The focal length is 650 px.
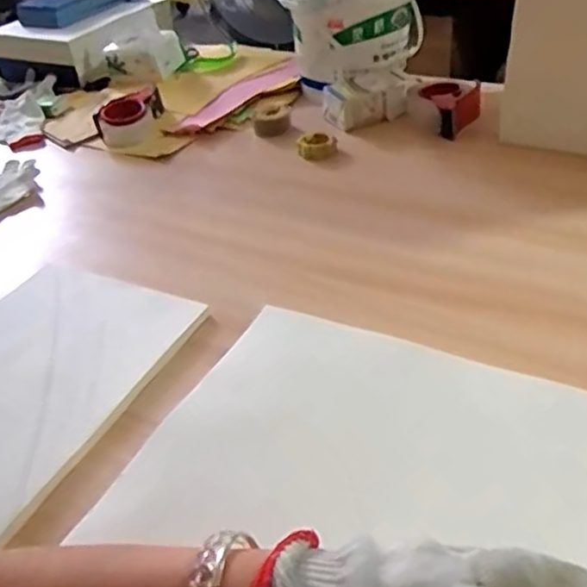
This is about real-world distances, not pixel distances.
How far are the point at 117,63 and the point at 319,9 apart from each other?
469 mm

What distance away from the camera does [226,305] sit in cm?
81.5

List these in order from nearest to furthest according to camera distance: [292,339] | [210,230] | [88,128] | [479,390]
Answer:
[479,390] → [292,339] → [210,230] → [88,128]

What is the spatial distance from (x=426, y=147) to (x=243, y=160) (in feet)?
1.024

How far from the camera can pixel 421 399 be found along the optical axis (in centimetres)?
48.3

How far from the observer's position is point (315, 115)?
1.200m

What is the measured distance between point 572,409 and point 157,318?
44.7cm

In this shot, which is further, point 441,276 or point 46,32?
point 46,32

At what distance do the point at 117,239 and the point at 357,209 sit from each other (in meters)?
0.362

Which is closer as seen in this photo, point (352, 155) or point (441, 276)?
point (441, 276)

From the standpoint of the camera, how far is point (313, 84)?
4.284ft

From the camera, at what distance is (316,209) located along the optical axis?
38.21 inches

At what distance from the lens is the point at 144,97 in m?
1.210

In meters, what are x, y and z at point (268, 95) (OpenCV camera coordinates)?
(-0.049, -0.389, 1.273)

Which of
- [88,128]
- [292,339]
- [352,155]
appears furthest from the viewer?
[88,128]

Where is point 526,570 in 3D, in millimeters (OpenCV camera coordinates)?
(112, 133, 318)

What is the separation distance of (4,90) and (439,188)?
3.228ft

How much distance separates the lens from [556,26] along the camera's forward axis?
989 mm

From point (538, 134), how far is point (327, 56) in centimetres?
40.6

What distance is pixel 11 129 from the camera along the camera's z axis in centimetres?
127.0

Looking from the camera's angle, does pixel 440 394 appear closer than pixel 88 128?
Yes

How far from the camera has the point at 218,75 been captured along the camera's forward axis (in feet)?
4.450

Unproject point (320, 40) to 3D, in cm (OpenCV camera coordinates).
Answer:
(4.9, -46.5, 118.8)
